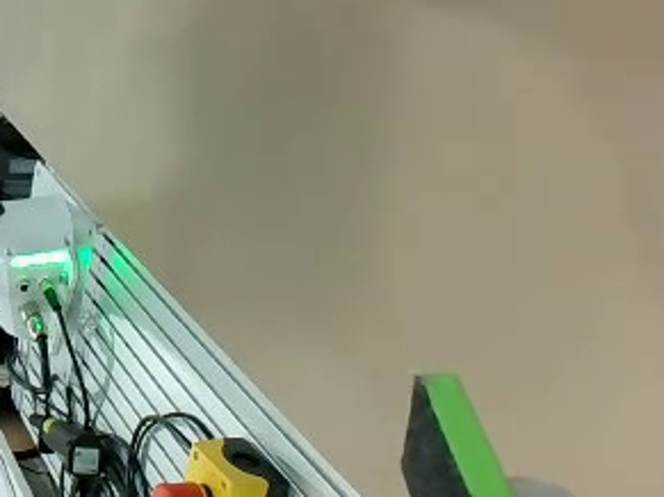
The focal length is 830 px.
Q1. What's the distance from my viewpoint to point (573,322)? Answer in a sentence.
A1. The camera is separated from point (573,322) by 11.9 in.

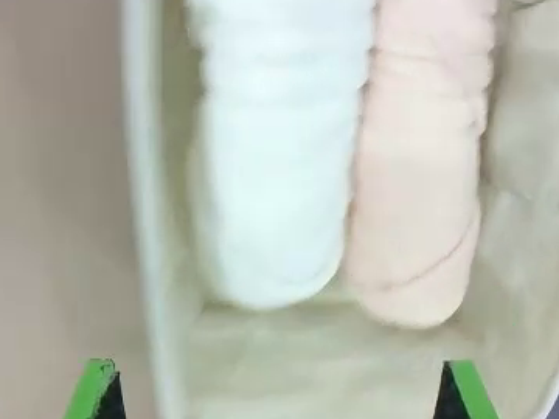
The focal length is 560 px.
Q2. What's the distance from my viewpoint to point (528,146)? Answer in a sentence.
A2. The camera is separated from point (528,146) by 12.4 in.

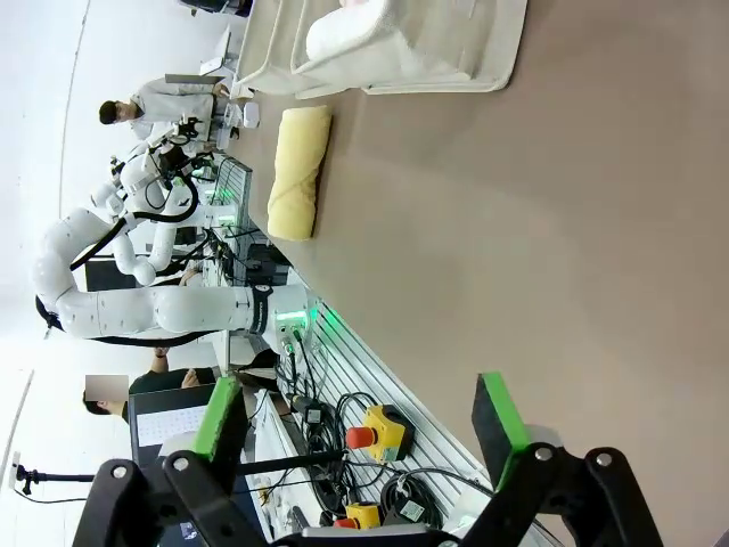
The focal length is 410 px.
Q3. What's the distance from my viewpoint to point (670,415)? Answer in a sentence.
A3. The camera is separated from point (670,415) by 7.8 in.

